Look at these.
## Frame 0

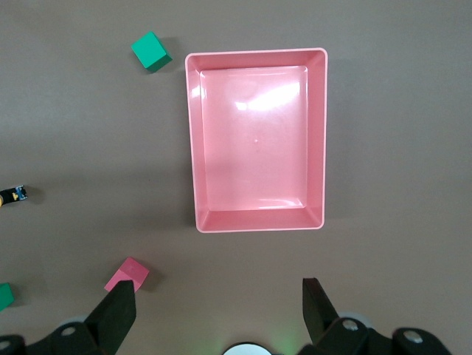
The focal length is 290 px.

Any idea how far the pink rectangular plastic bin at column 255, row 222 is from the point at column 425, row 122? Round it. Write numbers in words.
forty-one centimetres
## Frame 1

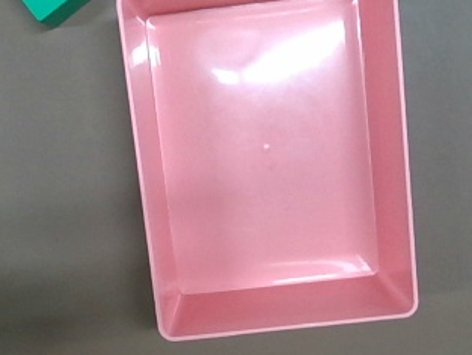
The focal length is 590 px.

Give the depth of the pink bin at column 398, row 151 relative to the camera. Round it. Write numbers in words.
fifty-three centimetres
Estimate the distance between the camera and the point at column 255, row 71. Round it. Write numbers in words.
sixty centimetres
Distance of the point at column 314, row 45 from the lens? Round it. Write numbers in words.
sixty centimetres
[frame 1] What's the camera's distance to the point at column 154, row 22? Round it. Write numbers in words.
fifty-nine centimetres
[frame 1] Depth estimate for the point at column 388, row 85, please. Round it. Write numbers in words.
fifty-four centimetres
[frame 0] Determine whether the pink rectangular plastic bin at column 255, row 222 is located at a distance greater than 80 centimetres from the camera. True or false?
false
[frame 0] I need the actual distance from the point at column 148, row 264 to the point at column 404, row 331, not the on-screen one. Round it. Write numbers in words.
sixty-five centimetres
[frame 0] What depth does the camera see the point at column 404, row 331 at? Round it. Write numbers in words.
ten centimetres
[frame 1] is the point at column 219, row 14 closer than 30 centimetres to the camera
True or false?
false
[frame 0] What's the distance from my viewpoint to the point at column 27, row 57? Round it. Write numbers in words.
fifty-seven centimetres
